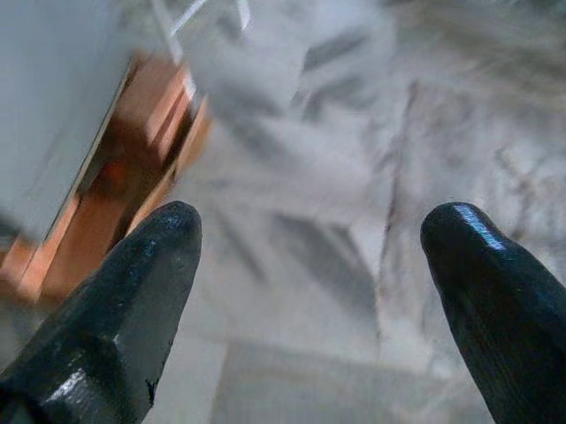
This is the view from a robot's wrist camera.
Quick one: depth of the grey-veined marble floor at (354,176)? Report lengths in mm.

Around 1000 mm.

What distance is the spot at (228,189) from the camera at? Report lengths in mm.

Around 923 mm.

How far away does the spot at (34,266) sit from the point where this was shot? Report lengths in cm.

Around 65.2 cm.

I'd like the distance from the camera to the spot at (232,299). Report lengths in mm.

Around 796 mm.

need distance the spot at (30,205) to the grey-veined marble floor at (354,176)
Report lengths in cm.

Around 74.3 cm.

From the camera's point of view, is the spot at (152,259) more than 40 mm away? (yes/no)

Yes.

